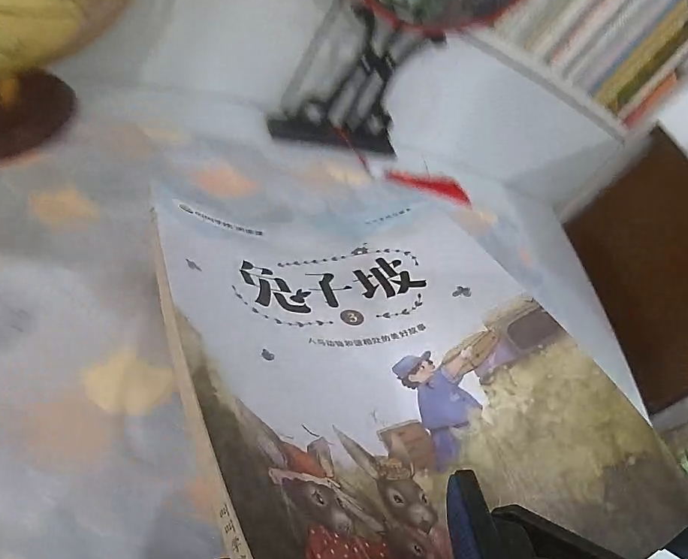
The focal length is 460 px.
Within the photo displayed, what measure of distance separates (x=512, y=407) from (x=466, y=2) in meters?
0.406

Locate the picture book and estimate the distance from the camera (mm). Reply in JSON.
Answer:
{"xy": [388, 404], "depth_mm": 162}

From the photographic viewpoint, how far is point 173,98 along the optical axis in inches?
17.26

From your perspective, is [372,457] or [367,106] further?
[367,106]

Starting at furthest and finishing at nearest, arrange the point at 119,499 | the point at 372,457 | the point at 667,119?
the point at 667,119, the point at 119,499, the point at 372,457

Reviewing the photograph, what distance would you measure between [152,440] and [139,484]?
0.087ft

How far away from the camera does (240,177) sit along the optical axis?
39.3 cm

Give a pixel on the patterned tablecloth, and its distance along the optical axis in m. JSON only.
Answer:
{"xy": [35, 389], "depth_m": 0.208}

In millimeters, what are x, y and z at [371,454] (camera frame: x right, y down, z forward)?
(8, 55, 138)

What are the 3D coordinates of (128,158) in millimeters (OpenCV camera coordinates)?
(-181, -108, 351)

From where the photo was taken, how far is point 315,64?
468 millimetres

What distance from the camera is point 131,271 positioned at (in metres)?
0.284

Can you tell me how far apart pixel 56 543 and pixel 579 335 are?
541 mm

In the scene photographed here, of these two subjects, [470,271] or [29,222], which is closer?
[470,271]

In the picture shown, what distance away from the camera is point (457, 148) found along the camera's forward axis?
586mm

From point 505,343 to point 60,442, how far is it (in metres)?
0.227

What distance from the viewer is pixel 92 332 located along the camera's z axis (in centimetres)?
24.6

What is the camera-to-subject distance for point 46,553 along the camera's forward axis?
160 millimetres

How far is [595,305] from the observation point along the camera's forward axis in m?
0.567
